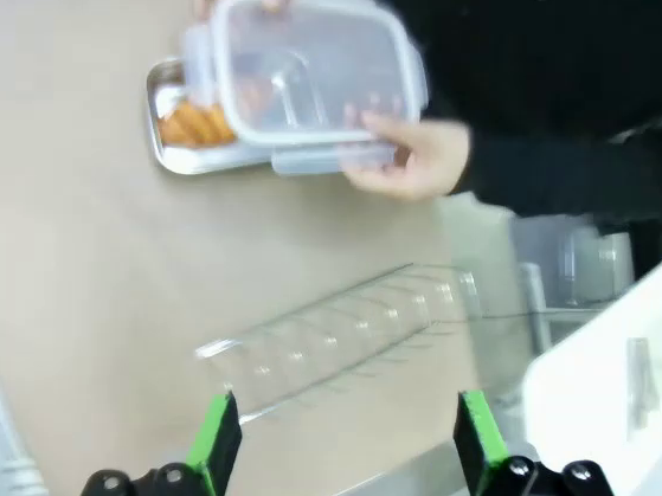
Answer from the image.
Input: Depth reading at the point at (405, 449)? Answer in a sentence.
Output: The point at (405, 449) lies at roughly 53cm from the camera.
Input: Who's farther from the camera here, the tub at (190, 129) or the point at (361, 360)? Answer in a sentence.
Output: Of the tub at (190, 129) and the point at (361, 360), the more remote from the camera is the point at (361, 360).
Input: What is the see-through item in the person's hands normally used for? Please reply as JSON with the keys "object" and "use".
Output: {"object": "clear plastic lid", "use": "covering a food container"}
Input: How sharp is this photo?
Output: Rather blurry and soft
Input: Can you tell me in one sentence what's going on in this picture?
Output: A person in dark sleeves holds a clear plastic lid over a shiny metal tray with orange-brown food in it, while a clear rack sits nearby and two black and green gripper fingers show at the bottom edge.
